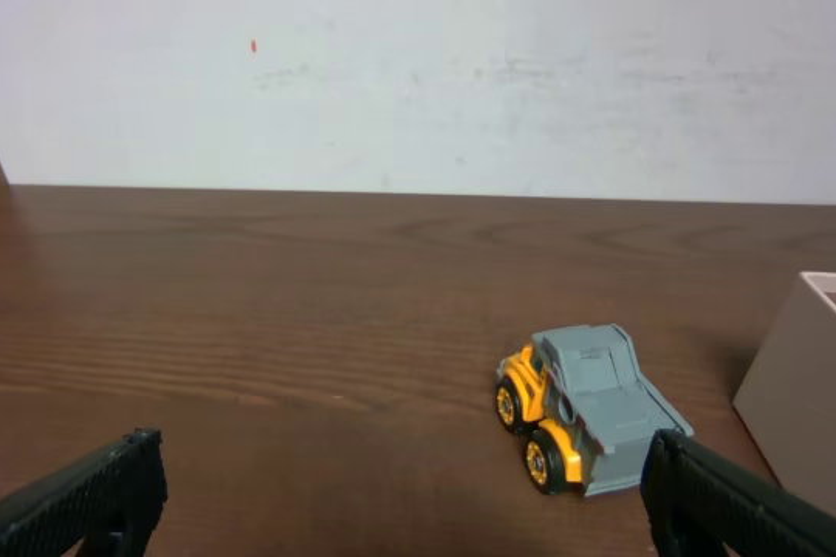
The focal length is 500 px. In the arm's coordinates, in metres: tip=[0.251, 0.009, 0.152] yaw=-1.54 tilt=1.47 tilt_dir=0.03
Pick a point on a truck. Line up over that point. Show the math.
Truck: pixel (576, 401)
Spot straight below the gripper: below the image
Offset right in the image ~ 0.089 m
Offset up in the image ~ 0.115 m
Image right, in the arm's axes = (cos(yaw), sin(yaw)) = (cos(-1.54), sin(-1.54)) = (0.031, -1.000)
Image up, in the arm's axes = (-sin(yaw), cos(yaw)) = (1.000, 0.031)
Move = offset right * image right + offset up * image up = 0.089 * (0.031, -1.000) + 0.115 * (1.000, 0.031) = (0.118, -0.085) m
Target = tip + move = (0.251, 0.009) + (0.118, -0.085) = (0.369, -0.076) m
Distance to move = sqrt(0.118**2 + (-0.085)**2) = 0.145 m
Lined up before moving (within 0.02 m)? 0.145 >= 0.02, so no
